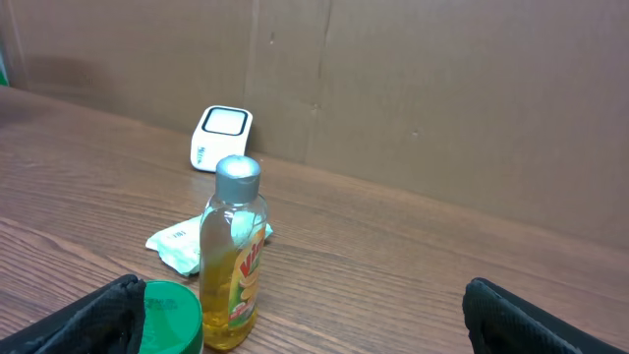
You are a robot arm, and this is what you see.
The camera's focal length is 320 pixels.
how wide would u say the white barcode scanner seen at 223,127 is I'd say 9.0 centimetres.
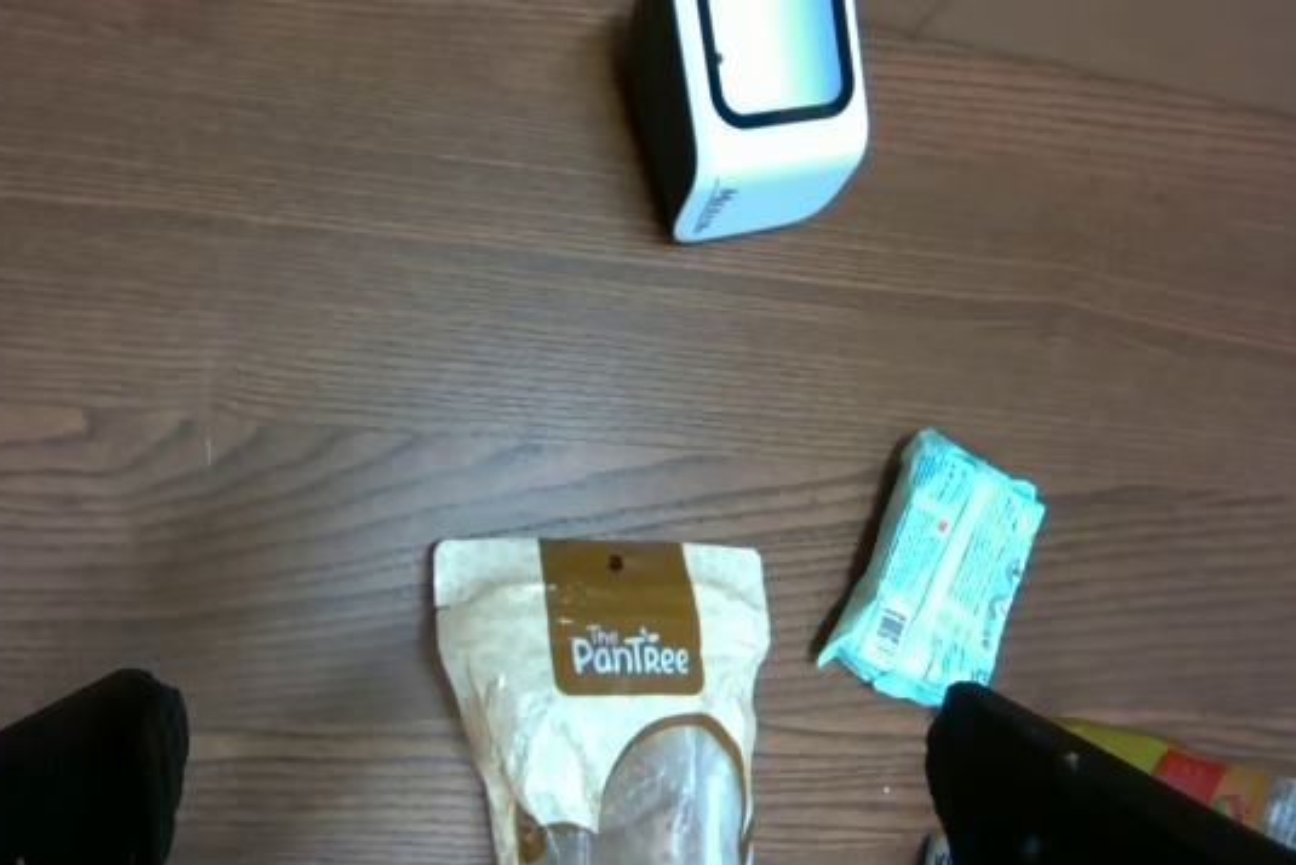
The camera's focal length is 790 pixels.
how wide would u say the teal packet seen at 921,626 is I'd say 7.1 centimetres.
